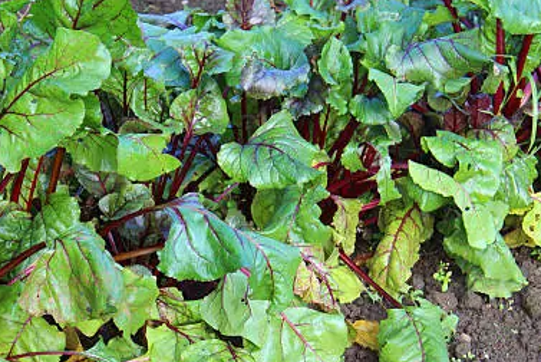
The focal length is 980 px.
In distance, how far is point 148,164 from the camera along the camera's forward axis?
2.52m

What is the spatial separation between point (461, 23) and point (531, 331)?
3.42ft

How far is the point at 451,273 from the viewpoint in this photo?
10.7 feet

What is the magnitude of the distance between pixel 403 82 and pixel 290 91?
33 centimetres

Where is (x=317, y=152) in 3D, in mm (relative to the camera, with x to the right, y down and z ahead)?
(142, -84, 2944)

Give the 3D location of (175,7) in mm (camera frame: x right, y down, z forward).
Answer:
(-415, -756, 4301)

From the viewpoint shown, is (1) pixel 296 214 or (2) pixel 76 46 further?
(1) pixel 296 214

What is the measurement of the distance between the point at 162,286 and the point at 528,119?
4.63 feet

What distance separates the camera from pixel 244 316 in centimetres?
273

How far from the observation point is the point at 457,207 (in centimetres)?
323

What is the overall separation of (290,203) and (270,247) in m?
0.35

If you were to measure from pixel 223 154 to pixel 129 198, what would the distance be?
308 millimetres

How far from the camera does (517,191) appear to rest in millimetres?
3140

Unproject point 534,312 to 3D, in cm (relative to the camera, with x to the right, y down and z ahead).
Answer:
(86, 43, 320)

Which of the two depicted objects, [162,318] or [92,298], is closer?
[92,298]

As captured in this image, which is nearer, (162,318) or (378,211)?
(162,318)

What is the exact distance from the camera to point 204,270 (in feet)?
7.90

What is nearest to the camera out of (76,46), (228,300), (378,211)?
(76,46)

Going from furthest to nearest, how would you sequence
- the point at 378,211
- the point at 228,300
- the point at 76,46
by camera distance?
the point at 378,211 > the point at 228,300 > the point at 76,46

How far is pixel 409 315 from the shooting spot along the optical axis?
9.84 ft

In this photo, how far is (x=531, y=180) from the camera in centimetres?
326

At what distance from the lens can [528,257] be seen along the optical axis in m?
3.37

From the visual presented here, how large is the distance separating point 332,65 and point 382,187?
16.7 inches
